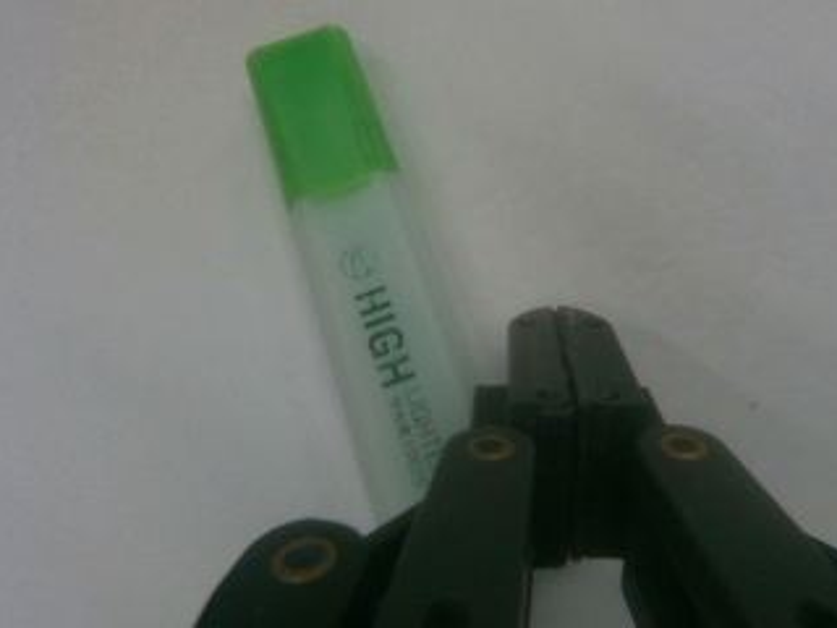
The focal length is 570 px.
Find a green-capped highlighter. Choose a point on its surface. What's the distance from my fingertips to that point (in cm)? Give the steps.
Where the fingertips would meet: at (549, 347), depth ≈ 11.2 cm
Green-capped highlighter: at (401, 372), depth ≈ 11.0 cm
Forward = object depth − fingertip depth = 11.0 − 11.2 = -0.2 cm
Right of the fingertips ≈ -2.9 cm
Down from the fingertips ≈ 0.5 cm
Straight-line distance = √(forward² + right² + down²) = √((-0.2)² + (-2.9)² + 0.5²) = 2.9 cm
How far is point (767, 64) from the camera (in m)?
0.134
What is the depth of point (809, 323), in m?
0.116
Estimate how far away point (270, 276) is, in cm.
12.2
